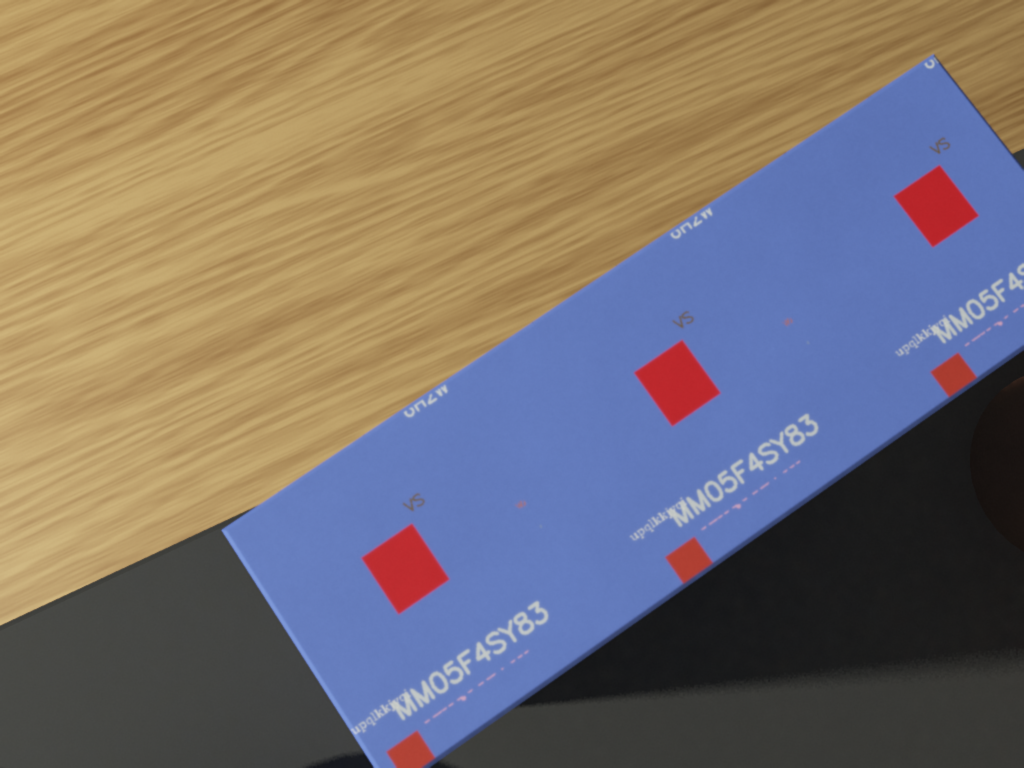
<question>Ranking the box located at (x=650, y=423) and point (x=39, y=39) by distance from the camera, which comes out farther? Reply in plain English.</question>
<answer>The more distant is point (x=39, y=39).</answer>
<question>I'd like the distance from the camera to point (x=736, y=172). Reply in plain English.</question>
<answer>I'd estimate 134.1 centimeters.</answer>
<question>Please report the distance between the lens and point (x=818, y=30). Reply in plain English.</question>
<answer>136.8 centimeters.</answer>
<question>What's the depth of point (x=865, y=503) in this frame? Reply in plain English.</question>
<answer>43.7 centimeters.</answer>
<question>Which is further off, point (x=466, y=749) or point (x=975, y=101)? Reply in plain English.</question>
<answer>Point (x=975, y=101) sits farther back.</answer>
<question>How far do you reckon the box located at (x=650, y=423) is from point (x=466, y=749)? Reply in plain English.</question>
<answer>My estimate is 22.0 centimeters.</answer>
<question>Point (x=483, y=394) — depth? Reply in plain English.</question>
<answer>About 23.7 centimeters.</answer>
